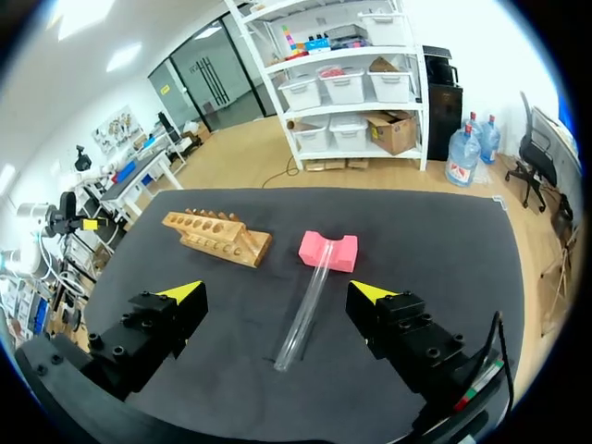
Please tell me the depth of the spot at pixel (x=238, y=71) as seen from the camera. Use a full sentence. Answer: The estimated depth of the spot at pixel (x=238, y=71) from the camera is 2.70 m.
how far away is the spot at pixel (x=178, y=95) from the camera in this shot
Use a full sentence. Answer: Measured from the camera, the spot at pixel (x=178, y=95) is 3.38 m away.
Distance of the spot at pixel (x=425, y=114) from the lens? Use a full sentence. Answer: From the viewpoint of this photo, the spot at pixel (x=425, y=114) is 0.95 m away.
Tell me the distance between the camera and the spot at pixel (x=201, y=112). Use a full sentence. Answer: The range from the camera to the spot at pixel (x=201, y=112) is 3.57 m.
